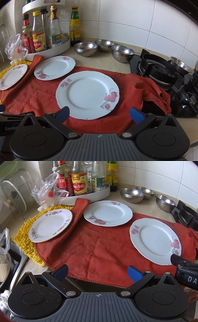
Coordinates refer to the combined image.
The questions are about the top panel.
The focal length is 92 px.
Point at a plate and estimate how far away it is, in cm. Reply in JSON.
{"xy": [87, 95], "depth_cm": 25.4}
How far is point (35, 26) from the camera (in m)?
0.269
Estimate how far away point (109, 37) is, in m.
0.542
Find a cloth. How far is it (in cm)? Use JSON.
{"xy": [34, 97], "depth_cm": 23.0}
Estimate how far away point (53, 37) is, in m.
0.350
